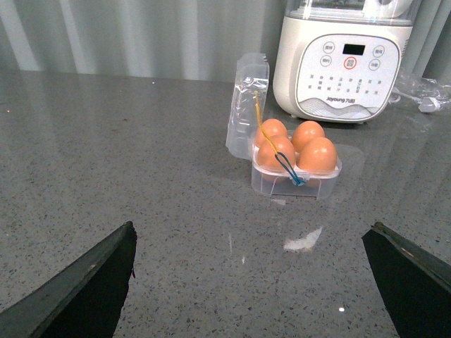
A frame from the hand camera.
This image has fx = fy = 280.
lateral offset of the egg at <307, 130> from the gripper fingers (inches)?

Right by 3.5 inches

if the hand moves 3.9 inches straight ahead, does it still fall short of the egg at <307, 130>

Yes

